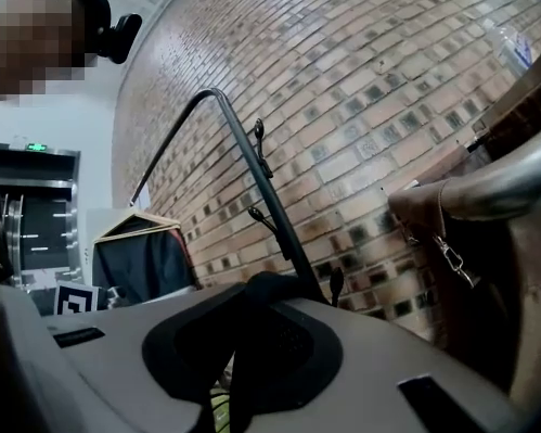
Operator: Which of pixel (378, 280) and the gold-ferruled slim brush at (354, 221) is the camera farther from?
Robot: Not found
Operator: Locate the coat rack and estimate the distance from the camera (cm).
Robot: (268, 195), 28 cm
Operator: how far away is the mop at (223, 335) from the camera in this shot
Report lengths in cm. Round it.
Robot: No mop in this image
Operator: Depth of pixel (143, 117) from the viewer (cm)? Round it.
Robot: Approximately 114 cm
